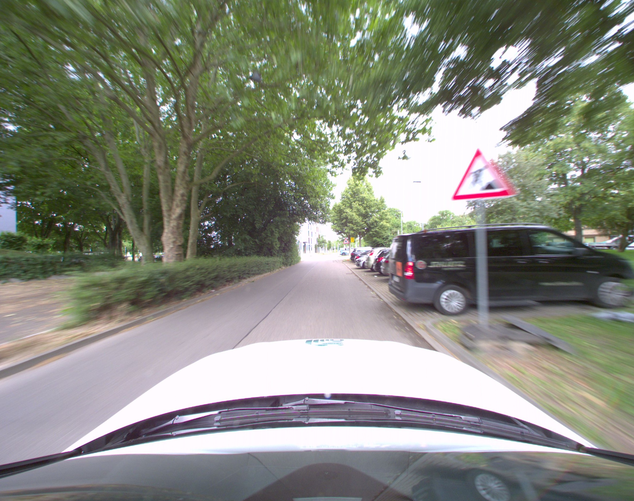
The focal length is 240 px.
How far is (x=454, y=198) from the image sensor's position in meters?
3.30

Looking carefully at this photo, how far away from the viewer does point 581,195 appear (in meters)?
21.9

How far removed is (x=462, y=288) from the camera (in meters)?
5.33

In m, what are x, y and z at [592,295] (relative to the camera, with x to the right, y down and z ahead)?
(5.71, 0.96, 5.00)

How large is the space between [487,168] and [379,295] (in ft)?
16.7

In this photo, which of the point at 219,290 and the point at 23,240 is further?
the point at 23,240

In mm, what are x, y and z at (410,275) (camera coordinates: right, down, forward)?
(1954, 566, 5214)

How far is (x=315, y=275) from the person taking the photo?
563 inches

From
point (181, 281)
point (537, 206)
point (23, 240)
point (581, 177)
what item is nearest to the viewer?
point (181, 281)

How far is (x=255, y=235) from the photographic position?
17.2 metres

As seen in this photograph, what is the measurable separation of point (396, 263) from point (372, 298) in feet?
6.12

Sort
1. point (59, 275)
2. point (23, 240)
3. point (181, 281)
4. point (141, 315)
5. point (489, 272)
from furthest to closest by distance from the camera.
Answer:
point (23, 240), point (59, 275), point (181, 281), point (141, 315), point (489, 272)

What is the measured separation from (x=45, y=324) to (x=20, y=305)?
364 centimetres

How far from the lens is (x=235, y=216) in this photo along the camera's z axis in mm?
15622

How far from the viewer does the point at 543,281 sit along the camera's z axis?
196 inches

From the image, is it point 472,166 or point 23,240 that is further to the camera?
point 23,240

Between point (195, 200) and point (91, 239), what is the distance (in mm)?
56861

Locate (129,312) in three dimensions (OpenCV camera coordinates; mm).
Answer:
(-4303, 1390, 5303)

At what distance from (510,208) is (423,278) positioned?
16942 mm

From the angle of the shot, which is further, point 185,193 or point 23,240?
point 23,240

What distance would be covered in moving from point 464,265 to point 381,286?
4.54 m

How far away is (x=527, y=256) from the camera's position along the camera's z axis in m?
4.95

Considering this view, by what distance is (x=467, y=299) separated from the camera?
5274mm
